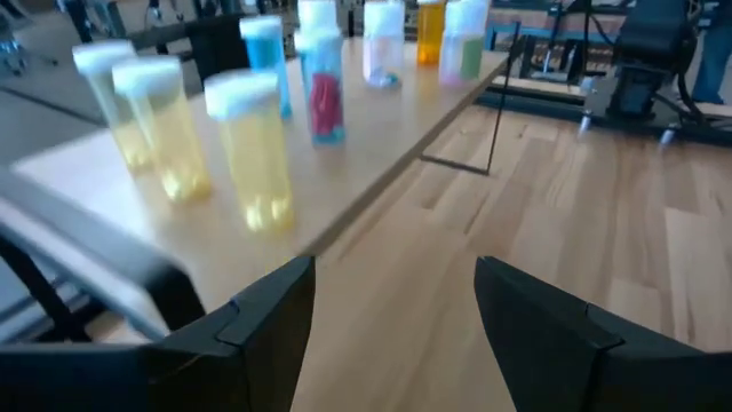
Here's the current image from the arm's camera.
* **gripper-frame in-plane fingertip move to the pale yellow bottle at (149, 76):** Left: 10 cm / up: 6 cm.
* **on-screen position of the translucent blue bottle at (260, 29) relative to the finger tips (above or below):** Above.
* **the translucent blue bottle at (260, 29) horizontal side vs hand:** Left.
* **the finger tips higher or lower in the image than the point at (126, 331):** Higher.
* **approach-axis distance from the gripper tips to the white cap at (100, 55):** 9 cm.
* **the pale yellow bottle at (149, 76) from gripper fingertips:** 13 cm.
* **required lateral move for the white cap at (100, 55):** Left.
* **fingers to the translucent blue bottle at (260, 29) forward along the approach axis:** 16 cm.
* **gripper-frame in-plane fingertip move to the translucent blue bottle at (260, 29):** Left: 8 cm / up: 8 cm.
